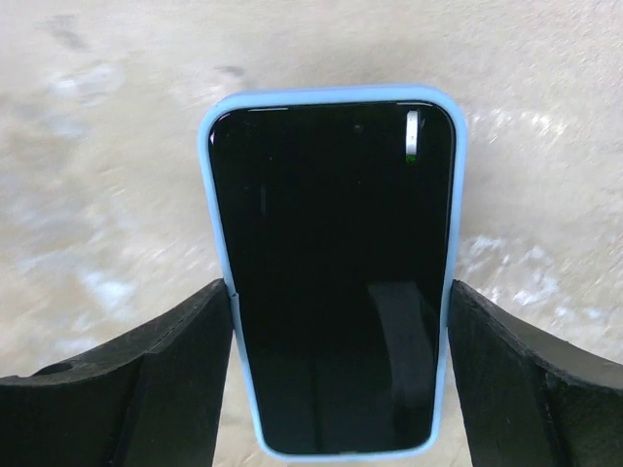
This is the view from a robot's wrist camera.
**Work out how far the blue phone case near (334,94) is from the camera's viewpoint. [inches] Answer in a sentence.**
Looking through the camera, the blue phone case near (334,94) is about 4.5 in away.

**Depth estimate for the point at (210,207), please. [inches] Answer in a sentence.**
From the viewpoint of this photo, the point at (210,207) is 5.1 in away.

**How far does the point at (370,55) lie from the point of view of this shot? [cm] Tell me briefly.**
The point at (370,55) sits 15.3 cm from the camera.

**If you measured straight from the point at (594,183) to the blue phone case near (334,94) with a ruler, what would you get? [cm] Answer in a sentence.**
The vector from the point at (594,183) to the blue phone case near (334,94) has a length of 10.9 cm.

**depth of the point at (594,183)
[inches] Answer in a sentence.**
Looking through the camera, the point at (594,183) is about 6.0 in away.

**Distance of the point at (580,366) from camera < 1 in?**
nope

